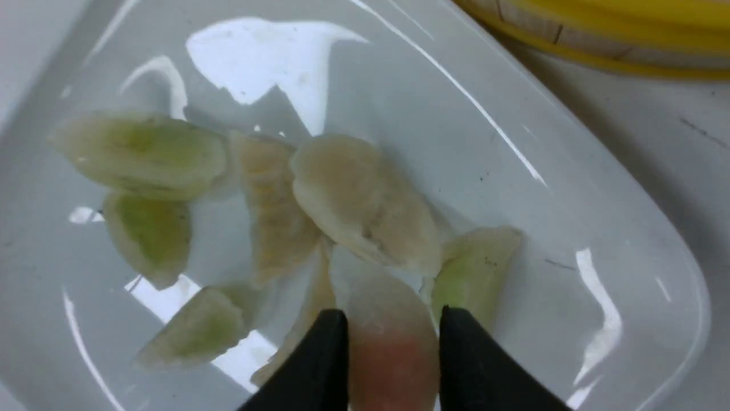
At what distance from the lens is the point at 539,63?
0.523ft

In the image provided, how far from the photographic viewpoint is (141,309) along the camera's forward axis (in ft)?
0.690

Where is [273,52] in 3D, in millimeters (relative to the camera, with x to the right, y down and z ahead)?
(-36, -58, 184)

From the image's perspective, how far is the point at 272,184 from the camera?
0.575 feet

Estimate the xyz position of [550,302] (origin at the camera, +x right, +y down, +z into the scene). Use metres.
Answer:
(0.055, 0.027, 0.162)

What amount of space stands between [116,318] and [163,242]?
0.161 feet

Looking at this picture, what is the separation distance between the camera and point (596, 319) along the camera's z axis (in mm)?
159

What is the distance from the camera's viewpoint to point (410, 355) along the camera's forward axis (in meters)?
0.115

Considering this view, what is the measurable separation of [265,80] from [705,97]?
14.1 centimetres

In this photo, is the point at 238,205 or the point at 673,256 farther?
the point at 238,205

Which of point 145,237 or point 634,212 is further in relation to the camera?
point 145,237

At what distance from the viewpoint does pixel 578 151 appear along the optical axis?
0.147 metres

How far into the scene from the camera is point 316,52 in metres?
0.181

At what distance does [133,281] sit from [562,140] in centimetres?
17.0

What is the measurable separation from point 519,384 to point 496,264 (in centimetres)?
8.4

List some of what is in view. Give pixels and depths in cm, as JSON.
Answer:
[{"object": "pinkish dumpling", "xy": [393, 354], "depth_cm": 11.3}]

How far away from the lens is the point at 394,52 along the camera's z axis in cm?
17.2
